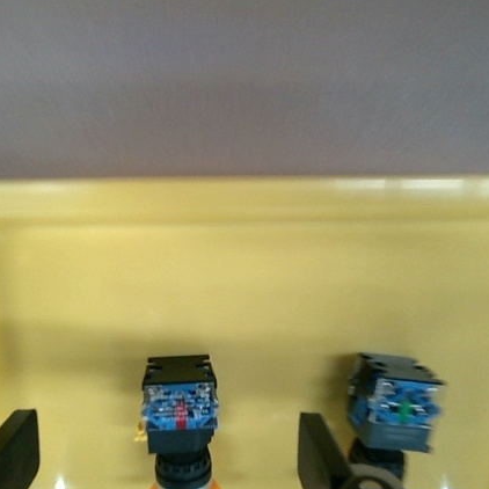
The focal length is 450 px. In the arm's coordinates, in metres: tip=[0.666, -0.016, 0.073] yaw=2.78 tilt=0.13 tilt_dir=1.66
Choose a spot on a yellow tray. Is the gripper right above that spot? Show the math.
Yellow tray: at (51, 284)
Going straight down, the gripper lands at: (172, 343)
Offset right in the picture ~ -0.058 m
Offset up in the picture ~ 0.035 m
Picture right, in the arm's axes = (cos(yaw), sin(yaw)) = (cos(2.78), sin(2.78)) = (-0.935, 0.354)
Picture up, in the arm's axes = (-sin(yaw), cos(yaw)) = (-0.354, -0.935)
Move = offset right * picture right + offset up * picture up = -0.058 * (-0.935, 0.354) + 0.035 * (-0.354, -0.935) = (0.042, -0.053) m
Goal = tip + move = (0.666, -0.016) + (0.042, -0.053) = (0.708, -0.069) m
Length of the move = sqrt(0.042**2 + (-0.053)**2) = 0.068 m
Lined up (within 0.02 m)? 0.068 >= 0.02, so no
